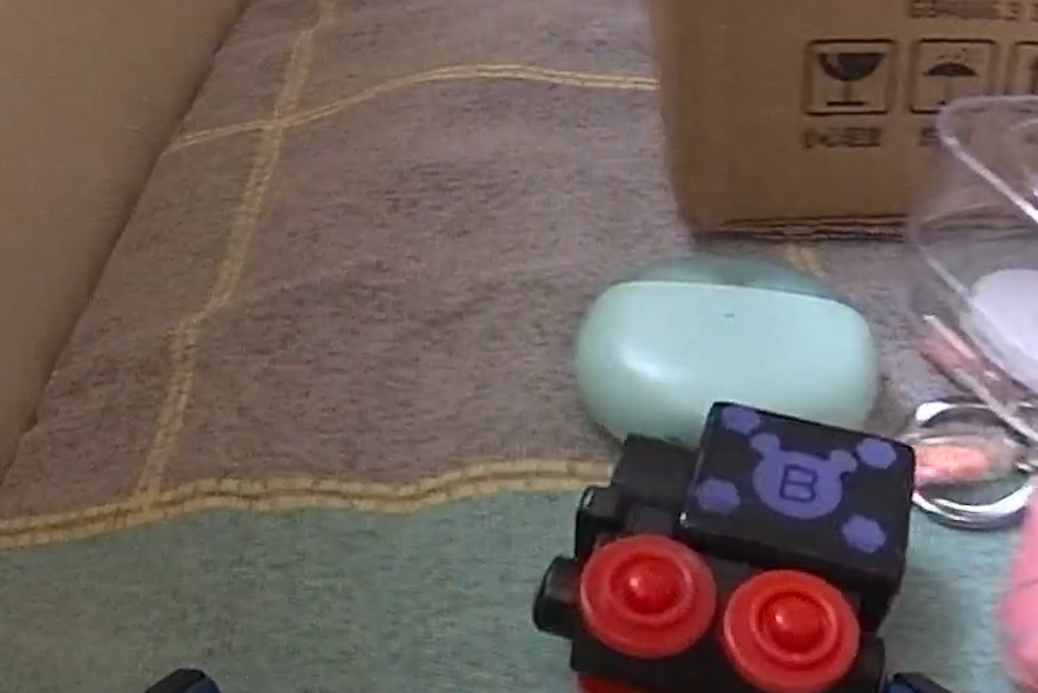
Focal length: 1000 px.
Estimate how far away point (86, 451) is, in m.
0.21
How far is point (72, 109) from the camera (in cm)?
25.8
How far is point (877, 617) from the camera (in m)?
0.15
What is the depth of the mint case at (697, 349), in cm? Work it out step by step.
Real span ≈ 6.0 cm
Opposite edges: (572, 360), (873, 334)
Apparent span = √((873 - 572)² + (360 - 334)²) = 302 px
Distance = focal length × real span / apparent span = 1000 × 6.0 / 302 = 19.9 cm
